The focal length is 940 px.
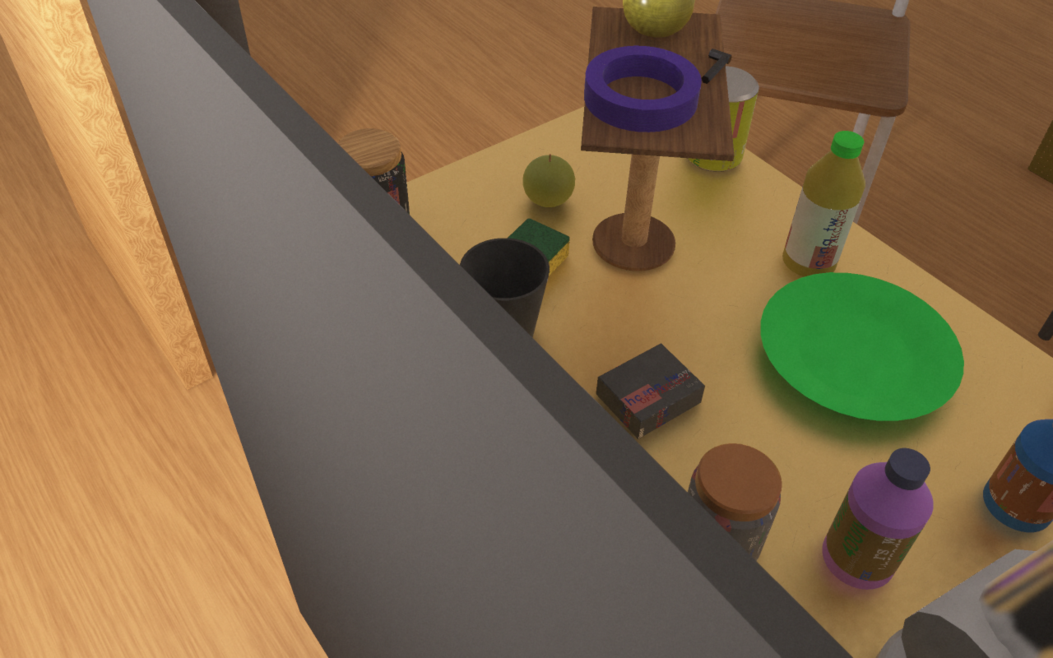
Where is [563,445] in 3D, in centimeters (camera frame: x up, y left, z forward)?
(-4.9, -1.5, 39.6)

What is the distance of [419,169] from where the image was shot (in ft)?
8.237

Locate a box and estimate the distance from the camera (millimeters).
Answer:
[649,390], 905 millimeters

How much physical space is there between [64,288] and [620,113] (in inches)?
69.73

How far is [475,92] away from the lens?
9.056ft

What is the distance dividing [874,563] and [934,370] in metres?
0.270

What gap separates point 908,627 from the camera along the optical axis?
64.7 centimetres

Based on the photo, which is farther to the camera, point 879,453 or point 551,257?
point 551,257

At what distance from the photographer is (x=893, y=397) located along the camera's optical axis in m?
0.932

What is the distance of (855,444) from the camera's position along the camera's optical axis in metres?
0.900

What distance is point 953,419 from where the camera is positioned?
923 millimetres

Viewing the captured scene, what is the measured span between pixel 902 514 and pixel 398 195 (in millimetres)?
606

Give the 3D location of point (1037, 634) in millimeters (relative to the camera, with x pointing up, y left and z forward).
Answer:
(-182, -305, 561)

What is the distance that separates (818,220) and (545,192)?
30.6 cm

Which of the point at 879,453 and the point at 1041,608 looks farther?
the point at 879,453

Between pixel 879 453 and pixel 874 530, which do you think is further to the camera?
pixel 879 453

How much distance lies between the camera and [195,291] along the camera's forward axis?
1026 millimetres

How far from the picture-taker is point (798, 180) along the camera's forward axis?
2.507 meters
